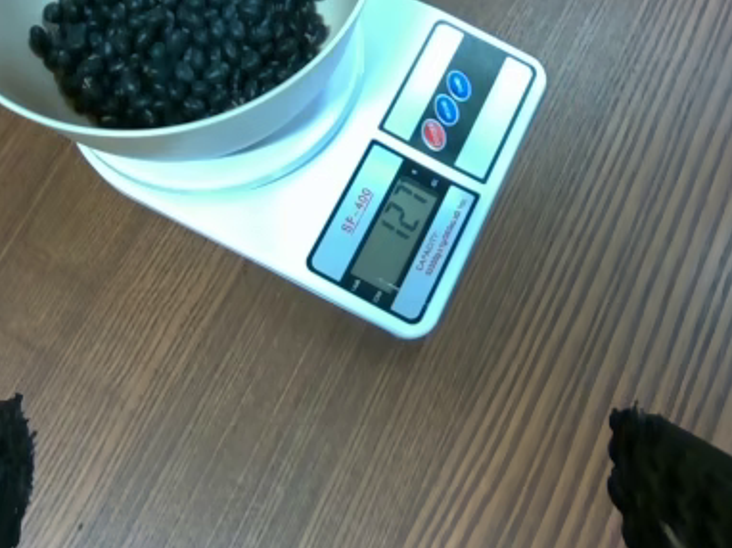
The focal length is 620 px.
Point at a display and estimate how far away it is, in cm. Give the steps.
Position in the image: (386, 250)
Edge pixels: (372, 284), (421, 186)
Span in pixels = √((421 - 372)² + (284 - 186)²) = 110 px
Real span ≈ 5.0 cm
Distance from the camera = focal length · real span / span in pixels = 620 · 5.0 / 110 = 28.2 cm
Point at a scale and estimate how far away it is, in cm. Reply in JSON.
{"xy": [347, 202], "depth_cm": 27.9}
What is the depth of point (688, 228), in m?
0.298
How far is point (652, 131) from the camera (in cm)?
31.3
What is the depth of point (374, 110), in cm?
29.1
